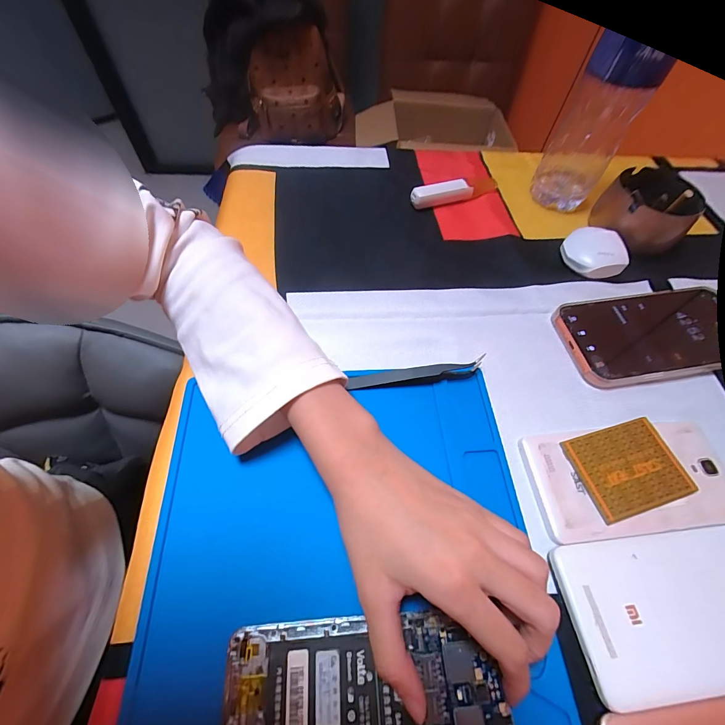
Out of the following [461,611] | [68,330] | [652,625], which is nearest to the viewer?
[461,611]

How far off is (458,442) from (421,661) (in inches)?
5.01

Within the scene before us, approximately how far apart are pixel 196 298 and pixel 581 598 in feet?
1.007

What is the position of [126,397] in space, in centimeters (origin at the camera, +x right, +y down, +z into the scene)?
(-30.2, 4.4, 44.9)

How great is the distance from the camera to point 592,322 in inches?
12.17

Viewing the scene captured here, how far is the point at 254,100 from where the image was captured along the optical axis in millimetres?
922

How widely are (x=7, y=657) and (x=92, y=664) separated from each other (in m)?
0.057

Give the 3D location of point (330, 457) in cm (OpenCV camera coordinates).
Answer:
(-1.9, 5.5, 20.4)

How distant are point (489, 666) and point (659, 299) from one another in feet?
1.089

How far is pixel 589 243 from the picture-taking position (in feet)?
1.122

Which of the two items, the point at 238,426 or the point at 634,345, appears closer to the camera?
the point at 238,426

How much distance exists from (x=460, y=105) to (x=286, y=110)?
0.461 m

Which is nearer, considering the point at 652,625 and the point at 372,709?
the point at 372,709

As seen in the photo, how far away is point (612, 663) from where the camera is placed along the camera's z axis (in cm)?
18.6

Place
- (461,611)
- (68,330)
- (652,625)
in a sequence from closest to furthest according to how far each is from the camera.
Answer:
1. (461,611)
2. (652,625)
3. (68,330)

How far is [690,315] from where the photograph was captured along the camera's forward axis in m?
0.314

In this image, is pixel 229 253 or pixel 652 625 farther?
pixel 229 253

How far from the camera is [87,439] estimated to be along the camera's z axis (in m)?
0.473

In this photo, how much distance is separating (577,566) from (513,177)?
42.1 cm

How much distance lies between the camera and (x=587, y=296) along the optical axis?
327mm

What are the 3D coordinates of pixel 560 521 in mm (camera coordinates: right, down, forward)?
(128, 103, 227)

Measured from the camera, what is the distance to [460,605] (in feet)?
0.535

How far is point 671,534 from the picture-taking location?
22.4 centimetres
